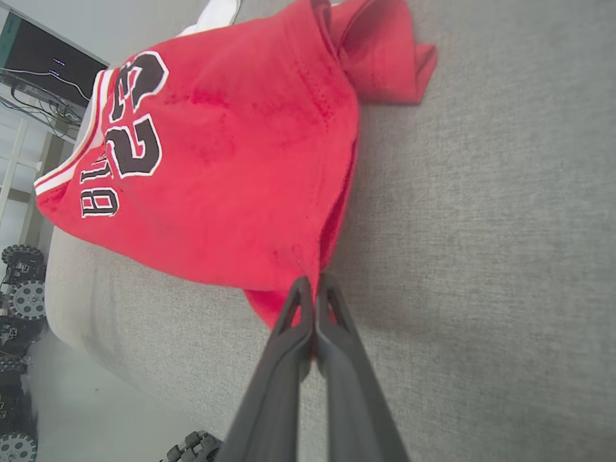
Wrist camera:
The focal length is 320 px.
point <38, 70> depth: 1520 mm
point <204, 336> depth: 205 mm
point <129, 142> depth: 220 mm
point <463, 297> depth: 109 mm
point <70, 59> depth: 1561 mm
